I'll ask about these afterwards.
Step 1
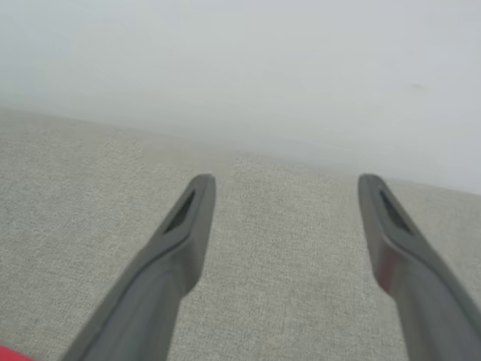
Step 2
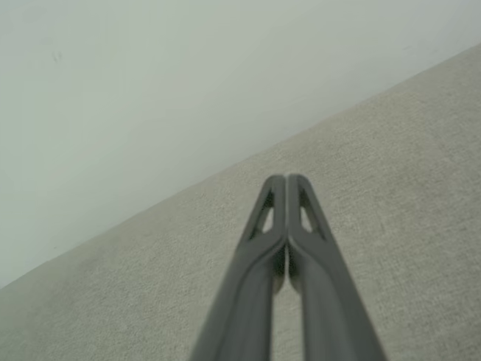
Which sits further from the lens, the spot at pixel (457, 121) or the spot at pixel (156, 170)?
The spot at pixel (156, 170)
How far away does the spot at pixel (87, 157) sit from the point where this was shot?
About 76.4 centimeters
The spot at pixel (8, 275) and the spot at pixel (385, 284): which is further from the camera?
The spot at pixel (8, 275)
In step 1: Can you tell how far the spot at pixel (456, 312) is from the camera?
About 6.2 centimeters
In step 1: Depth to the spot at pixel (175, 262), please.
About 8.5 centimeters
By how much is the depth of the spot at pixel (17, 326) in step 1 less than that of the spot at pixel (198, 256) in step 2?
8.5 centimeters
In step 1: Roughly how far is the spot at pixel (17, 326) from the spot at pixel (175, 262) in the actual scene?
About 24.5 centimeters
